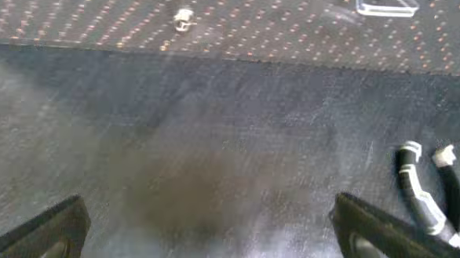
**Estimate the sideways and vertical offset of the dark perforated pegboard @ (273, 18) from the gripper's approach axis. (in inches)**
Move 2.3 inches to the right and 1.9 inches up.

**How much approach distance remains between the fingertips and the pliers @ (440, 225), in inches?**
Approx. 4.2 inches.

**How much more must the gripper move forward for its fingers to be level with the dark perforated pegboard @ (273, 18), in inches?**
8.4 inches.

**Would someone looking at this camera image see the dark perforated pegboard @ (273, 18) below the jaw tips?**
No.

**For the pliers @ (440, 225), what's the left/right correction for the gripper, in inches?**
Just about 8.3 inches to the right.

